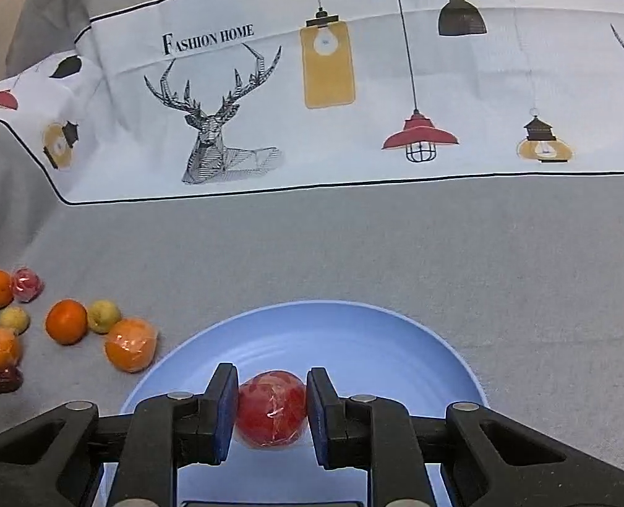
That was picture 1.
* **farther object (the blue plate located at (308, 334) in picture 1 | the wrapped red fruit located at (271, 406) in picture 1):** the blue plate
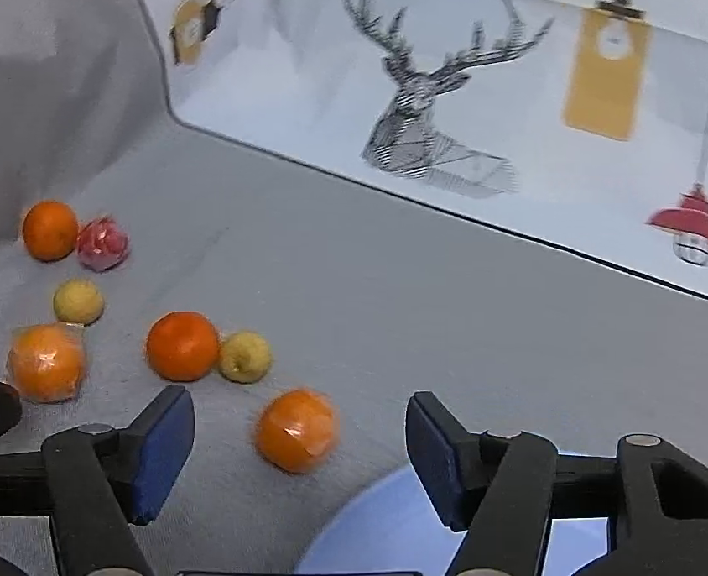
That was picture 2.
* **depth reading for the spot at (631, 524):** 7 centimeters
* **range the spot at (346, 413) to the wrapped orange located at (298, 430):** 5 centimeters
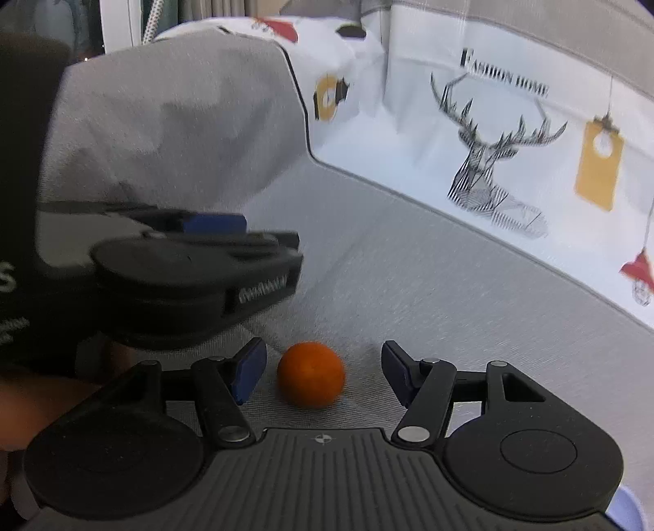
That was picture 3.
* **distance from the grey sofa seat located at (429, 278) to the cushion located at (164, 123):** 23 centimeters
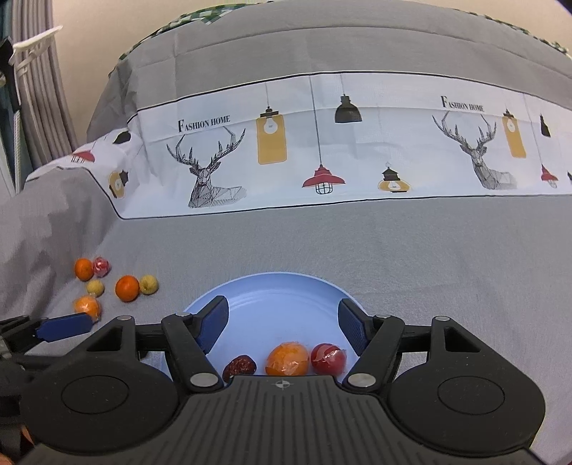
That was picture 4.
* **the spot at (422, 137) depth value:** 49 centimeters
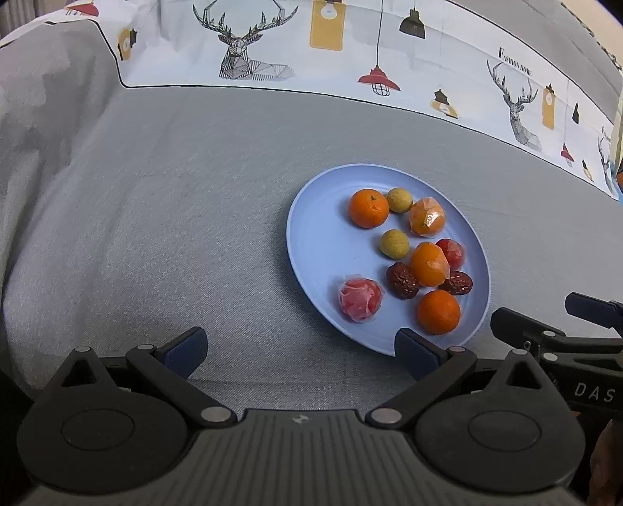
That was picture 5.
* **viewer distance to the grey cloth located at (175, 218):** 24 centimeters
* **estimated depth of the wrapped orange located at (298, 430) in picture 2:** 27 centimeters
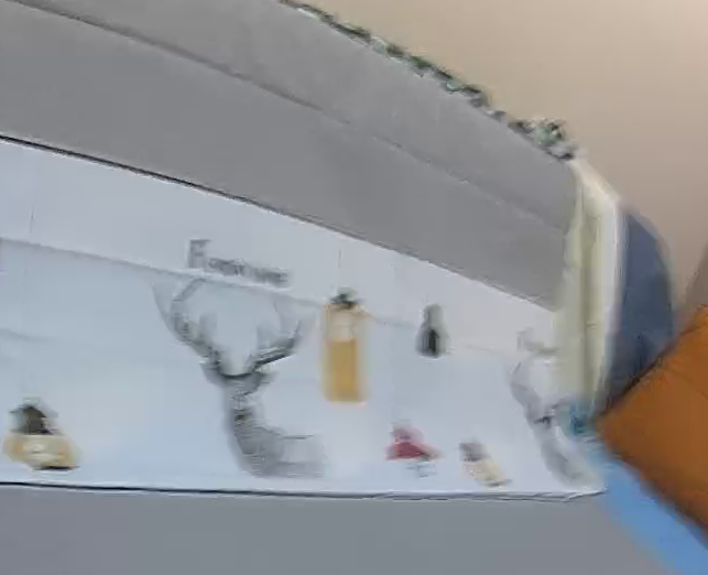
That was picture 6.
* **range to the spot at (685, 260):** 189 centimeters
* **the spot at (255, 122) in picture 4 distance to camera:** 54 centimeters
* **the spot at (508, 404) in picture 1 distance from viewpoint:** 23 centimeters
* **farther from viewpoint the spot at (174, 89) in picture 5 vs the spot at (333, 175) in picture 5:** the spot at (174, 89) in picture 5
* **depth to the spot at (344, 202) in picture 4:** 46 centimeters
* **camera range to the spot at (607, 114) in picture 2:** 48 centimeters
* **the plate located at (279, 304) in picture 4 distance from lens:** 29 centimeters
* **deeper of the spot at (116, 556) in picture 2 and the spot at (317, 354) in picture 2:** the spot at (317, 354) in picture 2
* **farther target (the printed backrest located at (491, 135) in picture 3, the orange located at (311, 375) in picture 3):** the printed backrest
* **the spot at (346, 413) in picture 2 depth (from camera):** 31 centimeters
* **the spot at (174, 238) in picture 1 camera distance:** 43 centimeters
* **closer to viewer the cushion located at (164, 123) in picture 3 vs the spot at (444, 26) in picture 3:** the cushion located at (164, 123) in picture 3
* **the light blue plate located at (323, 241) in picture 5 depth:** 25 centimeters
